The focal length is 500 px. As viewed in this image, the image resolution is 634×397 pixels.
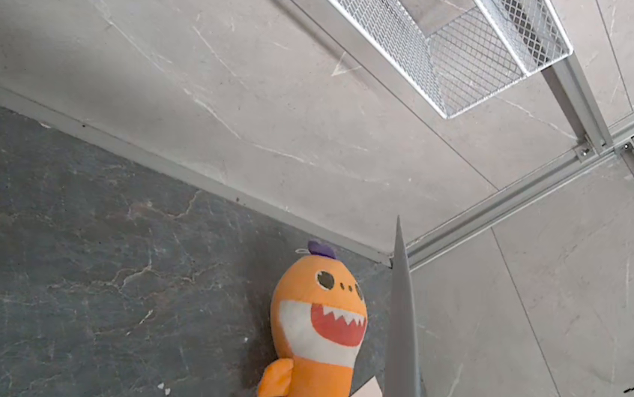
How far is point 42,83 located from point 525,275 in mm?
714

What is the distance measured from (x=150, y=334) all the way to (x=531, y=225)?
63.3 centimetres

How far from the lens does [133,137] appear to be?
1.916 ft

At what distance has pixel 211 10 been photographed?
0.478 metres

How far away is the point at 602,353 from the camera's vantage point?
0.708 metres

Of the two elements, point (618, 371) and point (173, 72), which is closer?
point (173, 72)

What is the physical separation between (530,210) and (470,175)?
152 millimetres

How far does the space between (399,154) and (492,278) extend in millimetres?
314

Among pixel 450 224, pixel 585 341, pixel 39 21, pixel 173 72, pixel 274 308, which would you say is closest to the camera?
pixel 39 21

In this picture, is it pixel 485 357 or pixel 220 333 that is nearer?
pixel 220 333

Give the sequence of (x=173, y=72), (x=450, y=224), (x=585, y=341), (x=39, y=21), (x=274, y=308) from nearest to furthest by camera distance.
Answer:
1. (x=39, y=21)
2. (x=173, y=72)
3. (x=274, y=308)
4. (x=585, y=341)
5. (x=450, y=224)

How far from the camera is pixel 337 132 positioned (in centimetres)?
64.0

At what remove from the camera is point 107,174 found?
20.57 inches

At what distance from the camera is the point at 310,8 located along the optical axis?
0.489 metres

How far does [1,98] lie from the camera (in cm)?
48.3

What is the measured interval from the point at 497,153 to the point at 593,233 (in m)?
0.207

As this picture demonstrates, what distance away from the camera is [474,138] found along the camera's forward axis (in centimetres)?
70.8

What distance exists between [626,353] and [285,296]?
520 millimetres

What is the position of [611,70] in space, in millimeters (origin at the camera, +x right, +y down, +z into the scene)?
(413, -168, 632)

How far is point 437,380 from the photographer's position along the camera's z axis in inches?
34.50

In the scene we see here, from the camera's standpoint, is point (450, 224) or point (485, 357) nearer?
point (485, 357)

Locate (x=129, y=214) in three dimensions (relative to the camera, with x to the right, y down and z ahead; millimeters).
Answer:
(-171, 12, 522)

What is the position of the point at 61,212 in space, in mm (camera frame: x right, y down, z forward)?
(-206, 9, 471)
